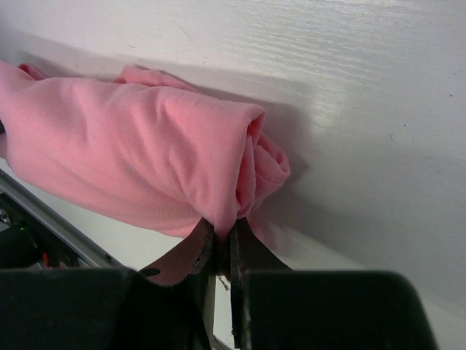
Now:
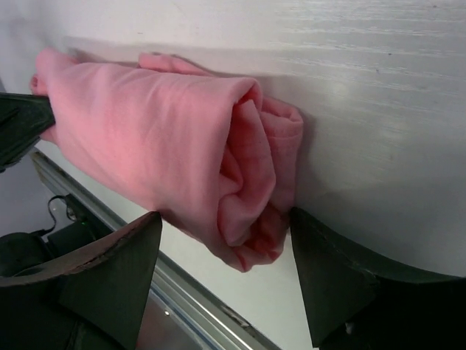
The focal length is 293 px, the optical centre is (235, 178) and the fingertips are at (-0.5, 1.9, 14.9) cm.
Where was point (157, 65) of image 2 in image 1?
[145, 80]
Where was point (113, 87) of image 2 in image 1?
[109, 105]
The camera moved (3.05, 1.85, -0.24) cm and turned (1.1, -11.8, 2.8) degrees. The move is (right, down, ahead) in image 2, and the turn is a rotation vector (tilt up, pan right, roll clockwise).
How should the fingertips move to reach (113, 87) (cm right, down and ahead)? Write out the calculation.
In image 1: (109, 105)
Lens distortion: small
With the camera's turn undone = (109, 105) rotated by (-1.1, 11.8, -2.8) degrees = (173, 120)
Parallax in x = 173 − 113 = 60 px
Pixels from centre = 173 − 235 = -62 px
Depth = (focal length × move right − pixels from centre × move ahead) ÷ parallax = (293 × 3.05 − (-62) × (-0.24)) ÷ 60 = (893.65 − 14.88) ÷ 60 = 878.77 ÷ 60 = 14.6 cm
Right of the camera = (x − centre x) × depth ÷ focal length = (113 − 235) × 14.6 ÷ 293 = -6.1 cm
Down from the camera = (y − centre y) × depth ÷ focal length = (87 − 178) × 14.6 ÷ 293 = -4.5 cm
From the fingertips = (right, down, depth) − fingertips = (-6.1, -4.5, 14.6) − (-0.5, 1.9, 14.9) = (-5.6, -6.4, -0.3) cm
Would the fingertips close on that exact spot? no
